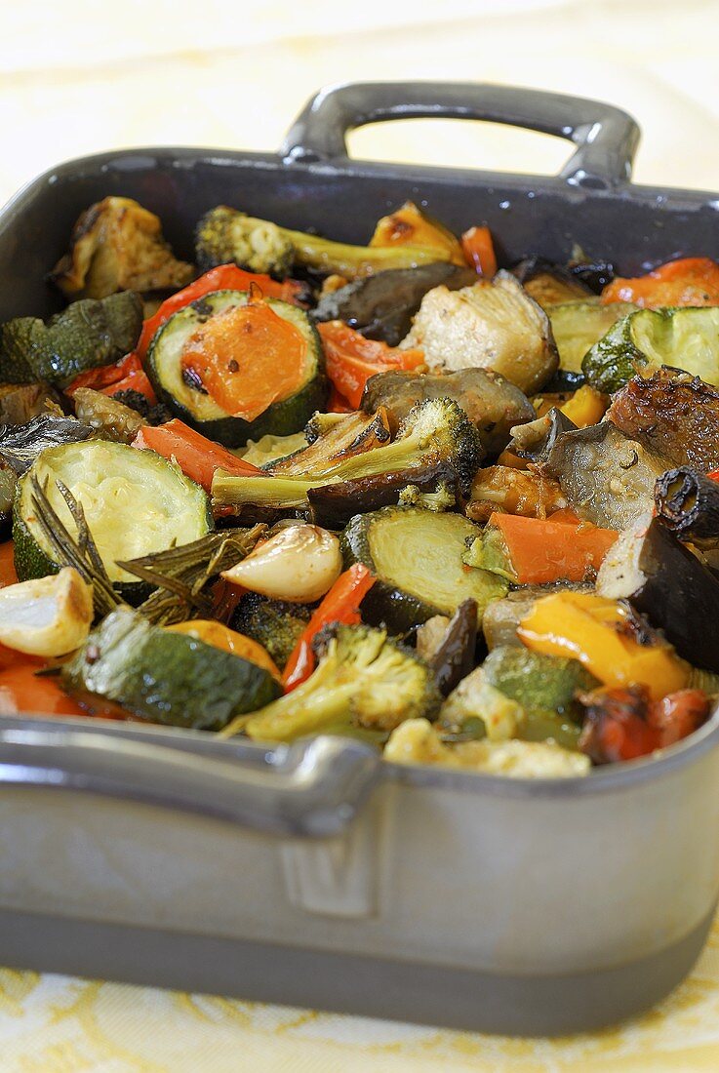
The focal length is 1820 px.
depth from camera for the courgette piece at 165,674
~0.407 m
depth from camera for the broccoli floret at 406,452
~0.492 m
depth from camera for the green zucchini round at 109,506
~0.470 m
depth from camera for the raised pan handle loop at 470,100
~0.608 m
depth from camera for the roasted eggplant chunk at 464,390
~0.516 m
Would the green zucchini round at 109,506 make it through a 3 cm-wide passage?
No
